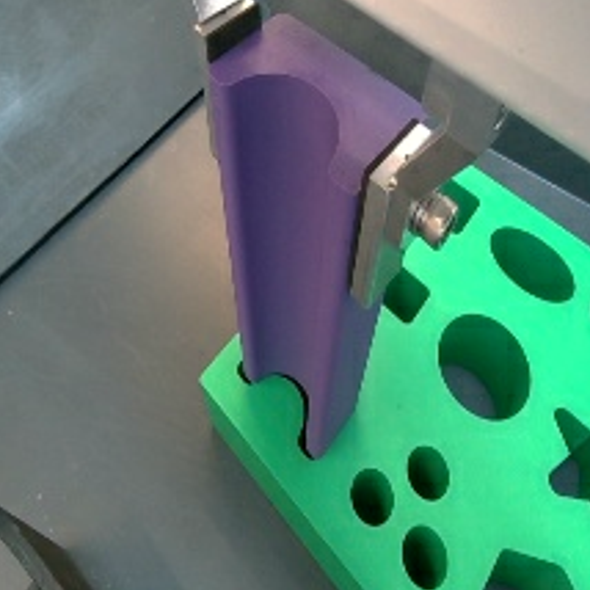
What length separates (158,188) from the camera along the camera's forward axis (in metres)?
0.386

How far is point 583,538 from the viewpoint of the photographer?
21.7 centimetres

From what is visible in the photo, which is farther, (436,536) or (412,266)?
(412,266)

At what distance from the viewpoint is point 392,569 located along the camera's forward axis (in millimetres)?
209

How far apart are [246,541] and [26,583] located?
0.130m

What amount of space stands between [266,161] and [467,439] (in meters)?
0.165

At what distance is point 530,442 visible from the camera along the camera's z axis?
9.34 inches

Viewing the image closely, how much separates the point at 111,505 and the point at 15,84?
0.273 m

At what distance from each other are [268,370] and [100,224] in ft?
0.696

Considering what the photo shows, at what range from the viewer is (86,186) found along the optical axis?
0.374m

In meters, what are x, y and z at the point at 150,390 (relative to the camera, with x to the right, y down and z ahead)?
(-0.102, 0.051, 0.301)

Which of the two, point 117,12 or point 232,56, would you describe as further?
point 117,12

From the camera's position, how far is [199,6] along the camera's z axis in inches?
4.97

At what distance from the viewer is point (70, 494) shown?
26.9 cm

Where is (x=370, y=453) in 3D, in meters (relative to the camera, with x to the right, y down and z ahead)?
(0.041, 0.064, 0.233)

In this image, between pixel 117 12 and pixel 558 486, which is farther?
pixel 117 12

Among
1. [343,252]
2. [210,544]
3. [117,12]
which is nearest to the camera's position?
[343,252]

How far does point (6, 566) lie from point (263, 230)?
0.748ft

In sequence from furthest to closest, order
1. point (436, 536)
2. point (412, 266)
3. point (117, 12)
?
1. point (117, 12)
2. point (412, 266)
3. point (436, 536)

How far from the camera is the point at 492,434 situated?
0.784ft

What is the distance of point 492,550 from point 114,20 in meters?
0.432

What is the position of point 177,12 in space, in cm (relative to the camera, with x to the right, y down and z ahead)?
(-12.0, -21.7, 42.9)

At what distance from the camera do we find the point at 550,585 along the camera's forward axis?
0.222 meters
